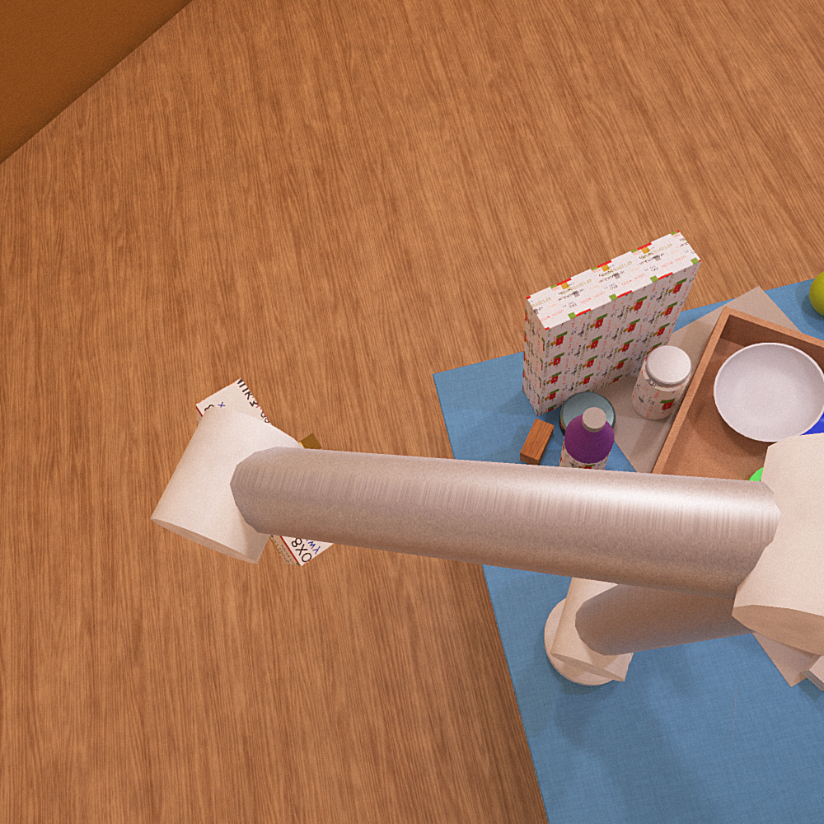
camera depth of the bowl at (770, 391) ... 1116 mm
lens-to-point (786, 810) distance ... 942 mm
the block at (536, 442) camera range ... 1143 mm
the box at (604, 320) depth value ... 987 mm
point-to-point distance the block at (536, 442)–the box at (604, 320) ... 239 mm
point (709, 11) to the jar at (661, 381) dist ... 1967 mm
point (537, 390)-to-point (445, 339) depth gap ... 937 mm
